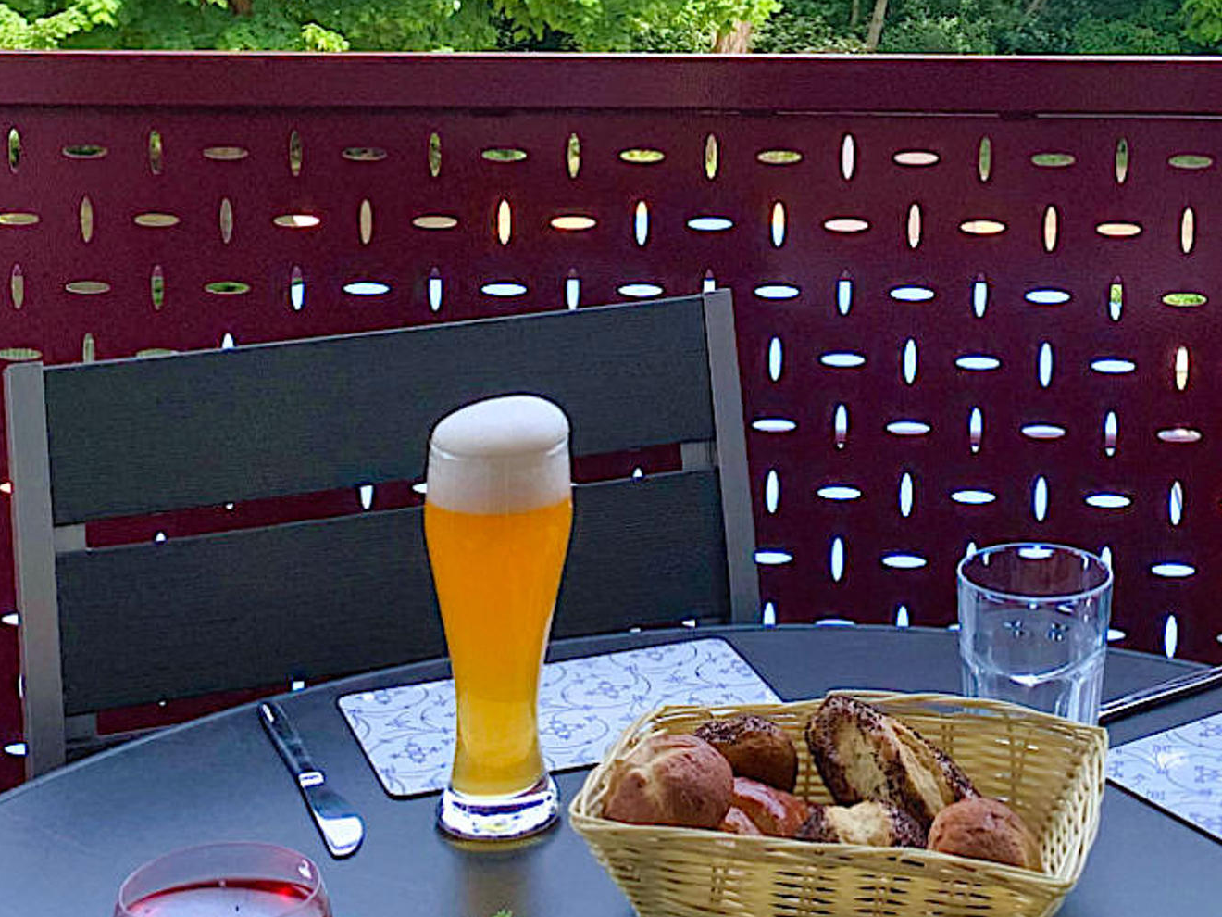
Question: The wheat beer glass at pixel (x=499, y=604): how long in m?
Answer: About 0.22 m

